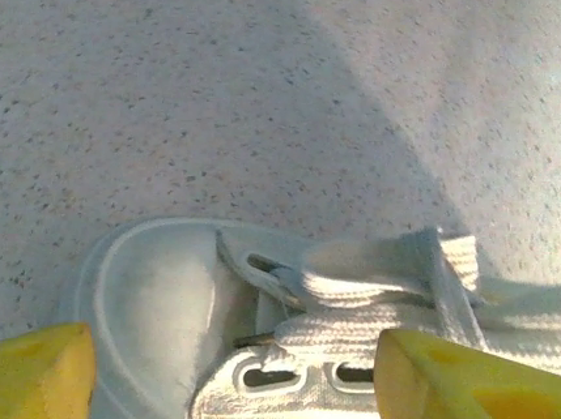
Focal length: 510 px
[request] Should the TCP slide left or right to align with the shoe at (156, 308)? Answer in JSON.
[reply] {"value": "left"}
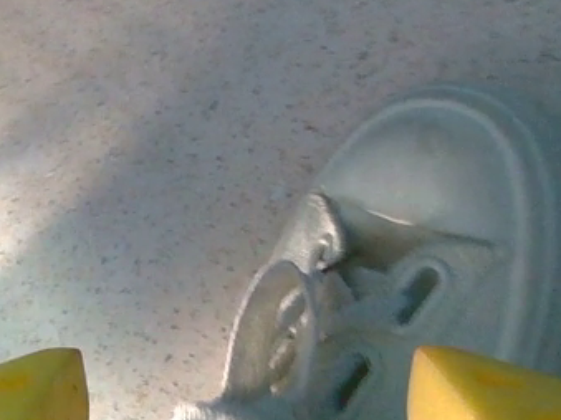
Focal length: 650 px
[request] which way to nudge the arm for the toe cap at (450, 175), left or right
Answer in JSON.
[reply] {"value": "right"}
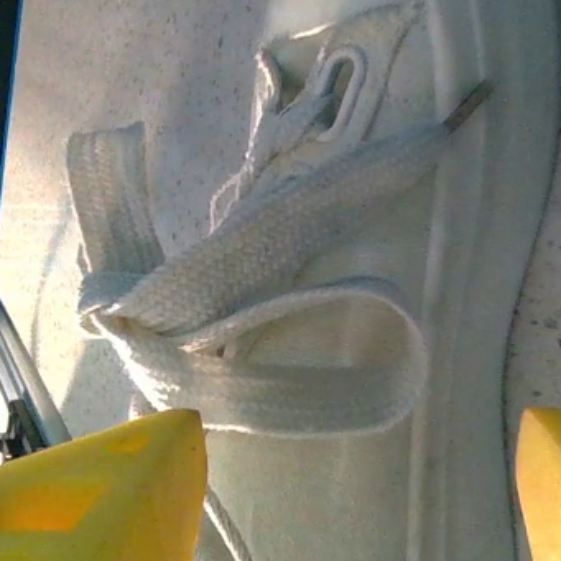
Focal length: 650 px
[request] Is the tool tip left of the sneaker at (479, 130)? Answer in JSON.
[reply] {"value": true}
